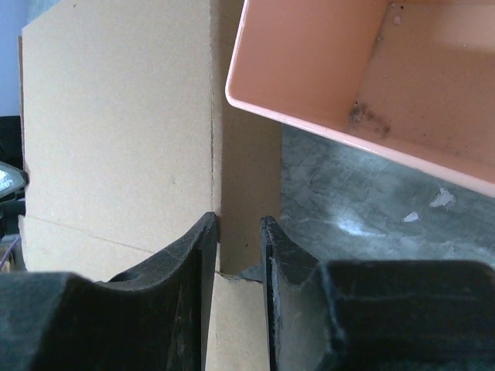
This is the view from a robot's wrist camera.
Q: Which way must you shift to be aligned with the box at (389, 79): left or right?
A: Right.
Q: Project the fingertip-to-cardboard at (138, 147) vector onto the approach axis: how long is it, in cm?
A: 4.9 cm.
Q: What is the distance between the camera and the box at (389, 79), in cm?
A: 14.6 cm.
